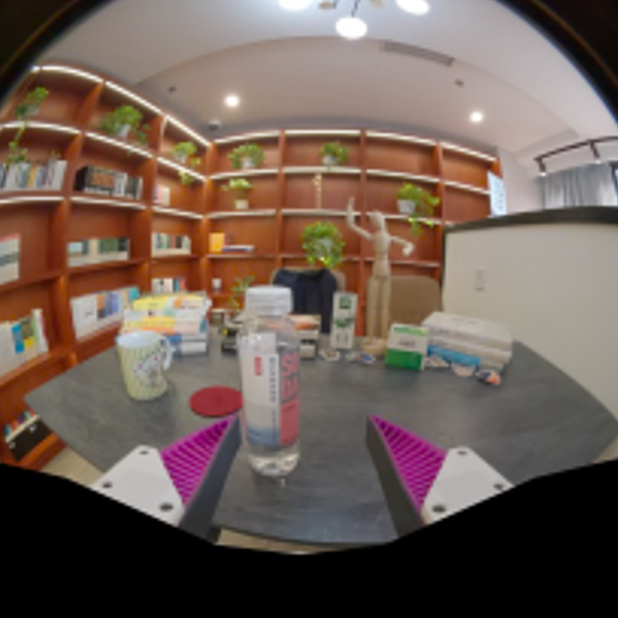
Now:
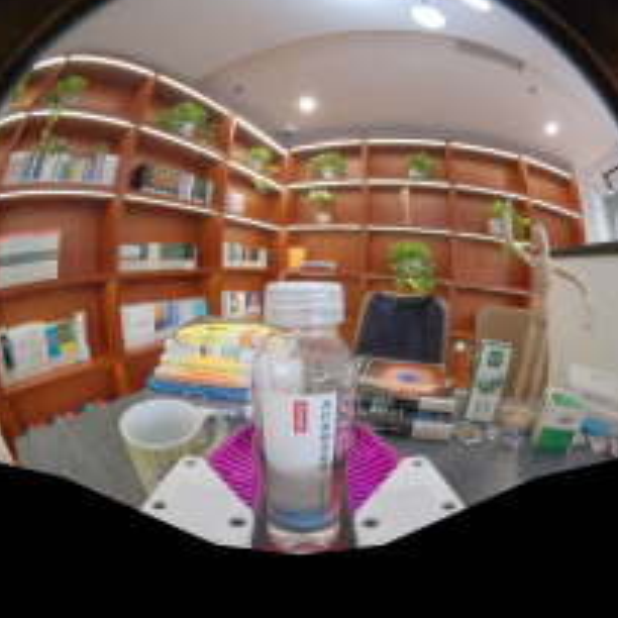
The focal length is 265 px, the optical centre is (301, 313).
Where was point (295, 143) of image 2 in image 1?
[218, 136]
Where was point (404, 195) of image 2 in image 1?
[316, 181]
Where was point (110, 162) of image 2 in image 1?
[60, 167]
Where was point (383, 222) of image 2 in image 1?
[296, 206]
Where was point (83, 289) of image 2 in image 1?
[36, 287]
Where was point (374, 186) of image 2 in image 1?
[289, 173]
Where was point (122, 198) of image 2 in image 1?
[69, 200]
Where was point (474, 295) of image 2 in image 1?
hidden
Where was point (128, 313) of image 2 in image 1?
[77, 305]
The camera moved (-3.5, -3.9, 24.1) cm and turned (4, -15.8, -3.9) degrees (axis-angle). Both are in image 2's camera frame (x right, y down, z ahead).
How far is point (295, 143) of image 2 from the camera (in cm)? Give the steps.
Same point in image 1: (218, 136)
Lens distortion: too large to triangulate
Depth ≈ 230.7 cm
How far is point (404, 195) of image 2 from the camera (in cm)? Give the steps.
Same point in image 1: (316, 181)
Lens distortion: too large to triangulate
Depth ≈ 210.7 cm
